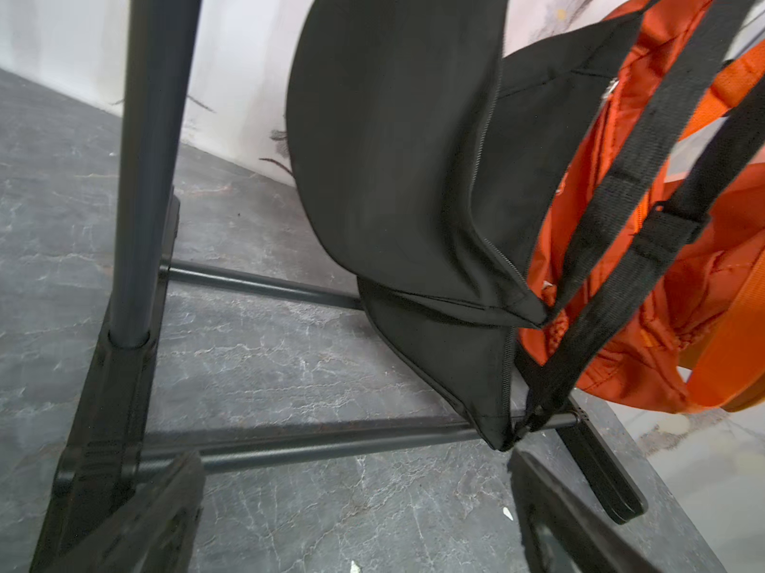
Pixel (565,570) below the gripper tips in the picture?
yes

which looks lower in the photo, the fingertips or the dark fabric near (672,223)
the fingertips

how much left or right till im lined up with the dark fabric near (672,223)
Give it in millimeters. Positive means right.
229

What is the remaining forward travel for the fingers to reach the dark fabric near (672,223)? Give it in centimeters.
16.3

